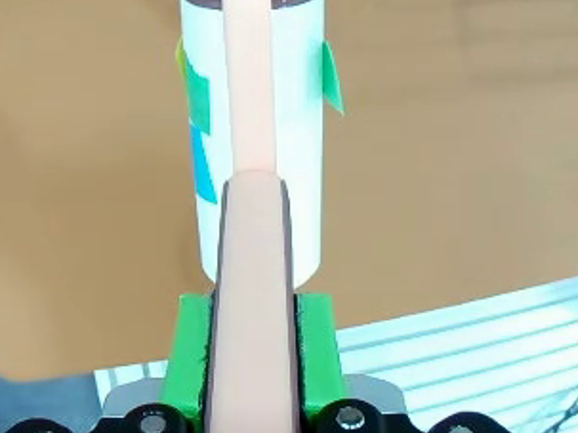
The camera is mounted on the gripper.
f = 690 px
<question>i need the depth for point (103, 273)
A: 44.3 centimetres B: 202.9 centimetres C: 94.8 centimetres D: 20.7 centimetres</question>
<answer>A</answer>
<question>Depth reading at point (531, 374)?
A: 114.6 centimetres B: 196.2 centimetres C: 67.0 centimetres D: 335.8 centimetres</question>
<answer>C</answer>
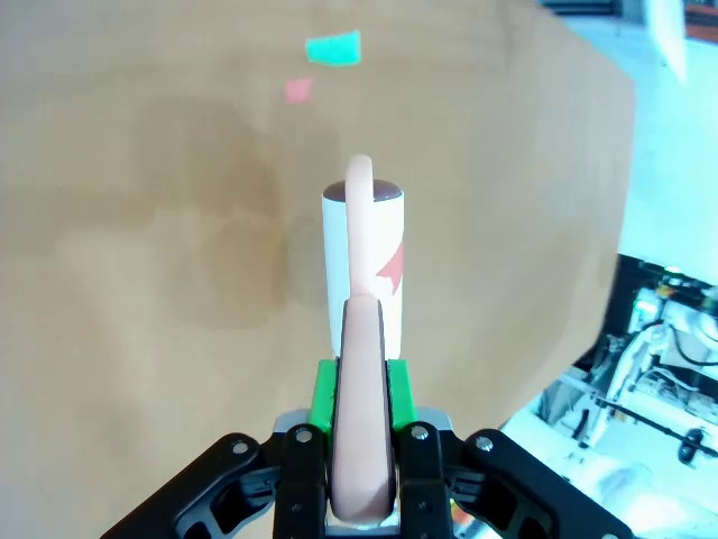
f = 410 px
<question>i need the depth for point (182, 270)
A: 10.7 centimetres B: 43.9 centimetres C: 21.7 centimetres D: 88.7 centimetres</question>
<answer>C</answer>
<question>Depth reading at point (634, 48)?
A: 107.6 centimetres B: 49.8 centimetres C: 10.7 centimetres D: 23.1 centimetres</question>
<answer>A</answer>
